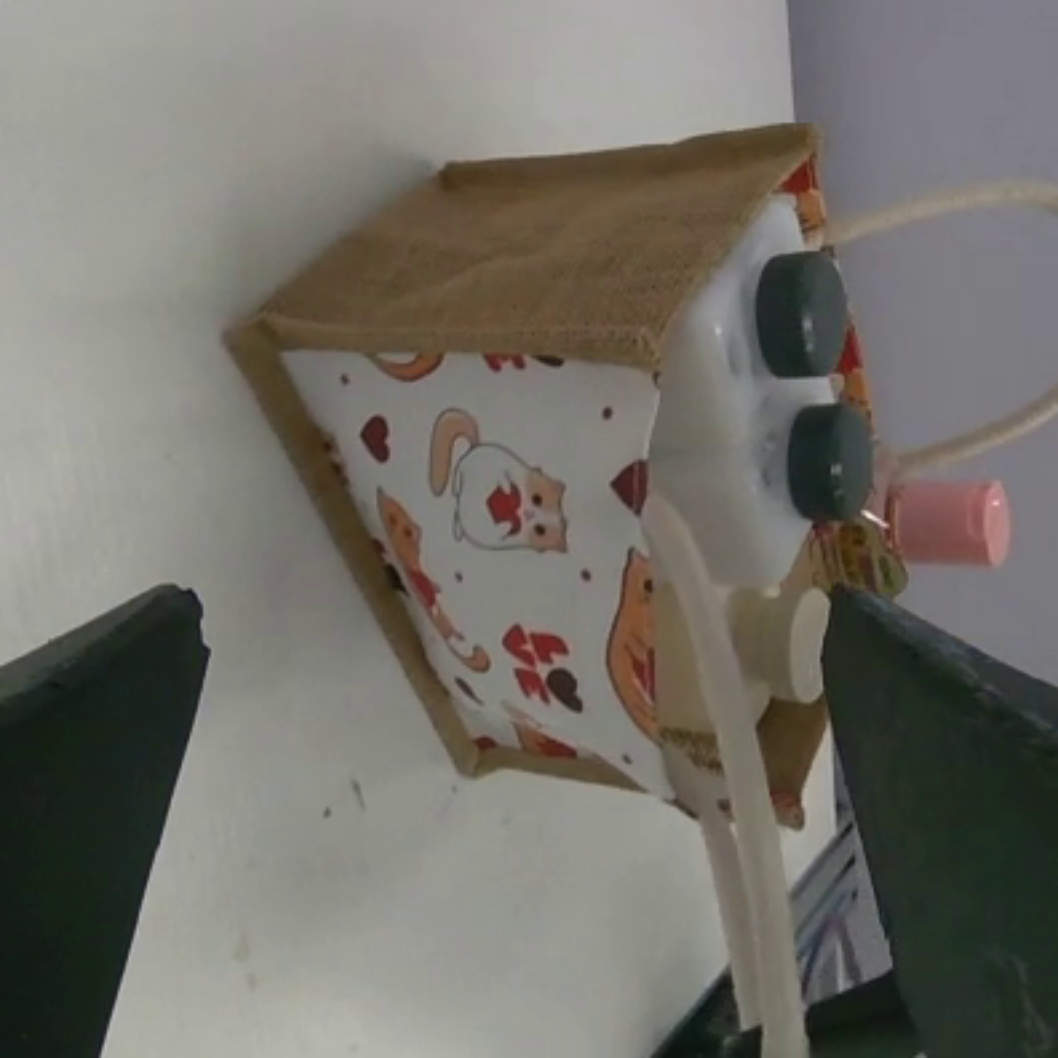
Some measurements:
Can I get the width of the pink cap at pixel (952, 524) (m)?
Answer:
0.029
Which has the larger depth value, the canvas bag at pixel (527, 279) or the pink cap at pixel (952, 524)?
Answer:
pink cap
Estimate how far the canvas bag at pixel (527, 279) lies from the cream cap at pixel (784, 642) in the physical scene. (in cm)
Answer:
14.6
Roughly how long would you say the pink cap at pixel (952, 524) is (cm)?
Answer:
4.1
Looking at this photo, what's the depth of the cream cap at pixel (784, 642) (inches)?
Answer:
13.6
